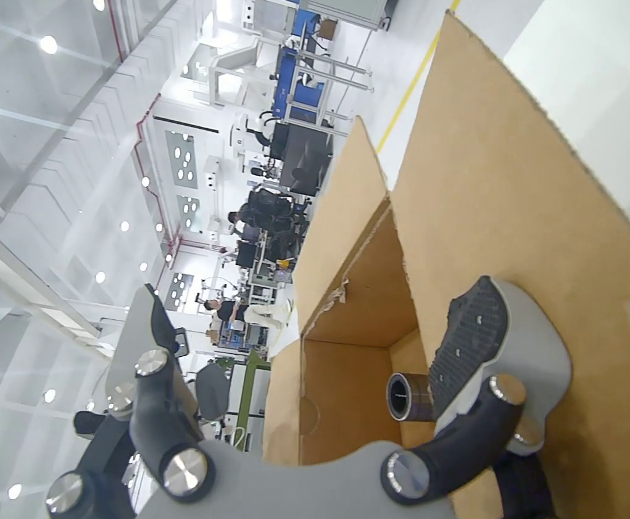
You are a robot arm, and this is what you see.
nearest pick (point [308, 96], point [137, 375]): point [137, 375]
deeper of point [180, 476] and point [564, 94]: point [564, 94]
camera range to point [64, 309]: 4.452 m
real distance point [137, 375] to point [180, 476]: 0.036 m
